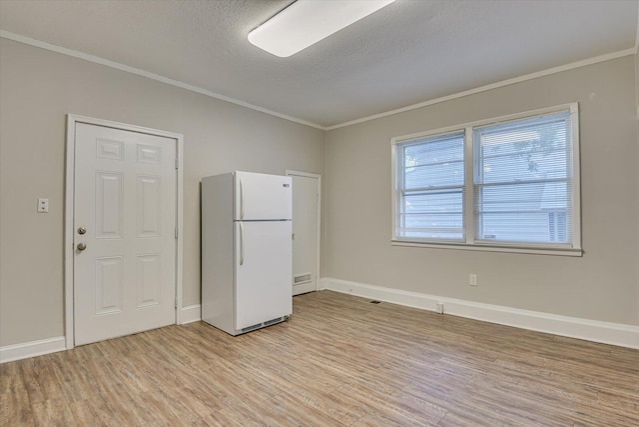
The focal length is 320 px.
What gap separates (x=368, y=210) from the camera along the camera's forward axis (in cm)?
472

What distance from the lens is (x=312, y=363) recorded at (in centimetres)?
257

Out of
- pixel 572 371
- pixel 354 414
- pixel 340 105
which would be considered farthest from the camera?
pixel 340 105

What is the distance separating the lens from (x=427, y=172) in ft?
13.7

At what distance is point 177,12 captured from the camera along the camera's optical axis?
7.57 ft

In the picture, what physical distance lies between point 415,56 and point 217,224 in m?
2.53

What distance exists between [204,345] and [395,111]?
3.62 metres

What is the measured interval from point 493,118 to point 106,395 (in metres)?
4.23

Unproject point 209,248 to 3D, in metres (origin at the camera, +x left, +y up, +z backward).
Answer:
(1.21, -0.38, -3.55)

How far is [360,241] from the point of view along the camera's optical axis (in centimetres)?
481

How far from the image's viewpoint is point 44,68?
274 cm

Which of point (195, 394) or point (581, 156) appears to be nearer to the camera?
point (195, 394)

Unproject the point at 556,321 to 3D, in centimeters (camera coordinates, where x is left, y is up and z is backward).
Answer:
(-230, -105, -315)

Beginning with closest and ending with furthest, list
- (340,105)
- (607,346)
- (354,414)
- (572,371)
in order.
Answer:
(354,414) < (572,371) < (607,346) < (340,105)

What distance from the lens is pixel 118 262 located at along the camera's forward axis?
122 inches

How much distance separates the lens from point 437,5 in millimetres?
2225

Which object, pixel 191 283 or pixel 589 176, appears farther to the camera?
pixel 191 283

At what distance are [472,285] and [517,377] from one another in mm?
1455

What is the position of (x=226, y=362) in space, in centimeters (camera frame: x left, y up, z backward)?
(74, -119, -259)

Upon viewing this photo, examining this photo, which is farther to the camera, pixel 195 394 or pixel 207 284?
pixel 207 284

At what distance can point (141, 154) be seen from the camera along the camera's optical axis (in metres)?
3.25

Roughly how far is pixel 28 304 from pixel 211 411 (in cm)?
191

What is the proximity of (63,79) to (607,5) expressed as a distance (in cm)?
426
